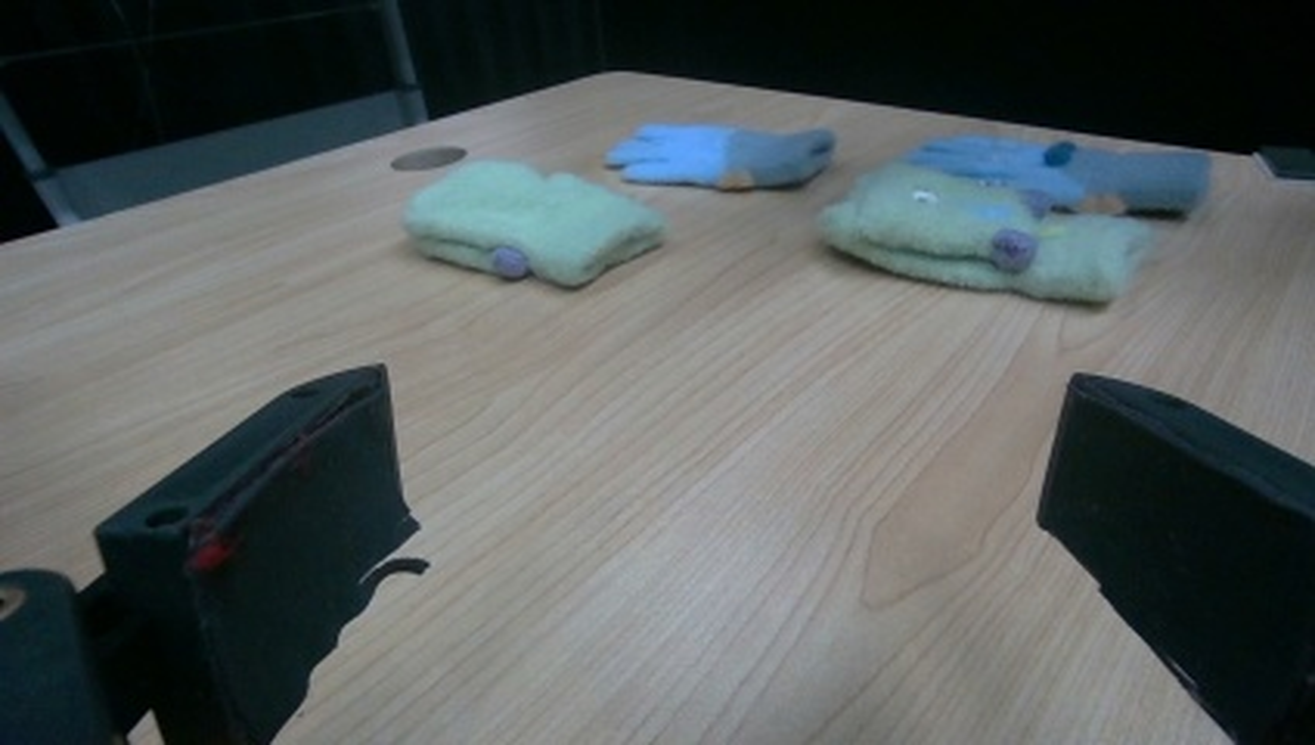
By my estimate, the blue glove at (727,159) is 36.9 centimetres from the camera.
At full length, the pale green fuzzy glove at (950,231) measures close to 10.7 centimetres.
The vector from the pale green fuzzy glove at (950,231) to the blue glove at (727,159) has a length of 14.9 centimetres.
The depth of the pale green fuzzy glove at (950,231) is 25.6 centimetres.
